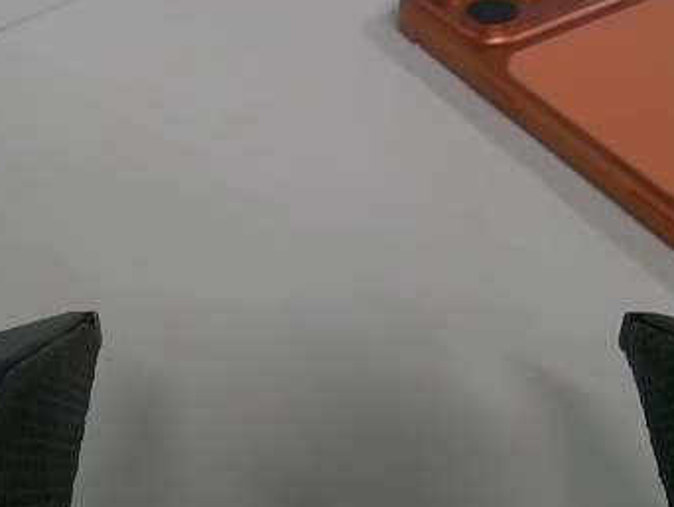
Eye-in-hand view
Q1. checking depth order, point (x=85, y=403) or point (x=28, y=474) nearer the camera?
A1. point (x=28, y=474)

Q2. i need the depth for point (x=38, y=354)
Report lengths in centimetres.
A2. 7.9cm

Q3. distance from camera to point (x=503, y=146)? Report lengths in centimetres.
A3. 19.2cm

